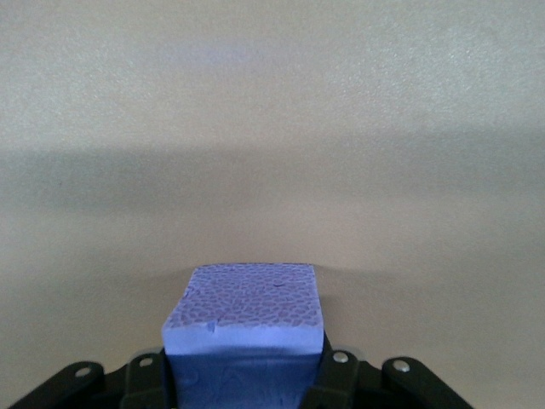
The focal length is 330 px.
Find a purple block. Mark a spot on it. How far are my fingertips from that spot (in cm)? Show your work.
Where the fingertips would meet: at (252, 325), depth ≈ 16.4 cm
Purple block: at (243, 334), depth ≈ 11.3 cm
Ahead = object depth − fingertip depth = 11.3 − 16.4 = -5.1 cm
Right of the fingertips ≈ 0.0 cm
Down from the fingertips ≈ -1.6 cm
Total distance = √(ahead² + right² + down²) = √((-5.1)² + 0.0² + (-1.6)²) = 5.3 cm
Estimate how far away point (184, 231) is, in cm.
16.6
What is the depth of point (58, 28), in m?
0.145
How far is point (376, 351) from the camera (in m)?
0.180
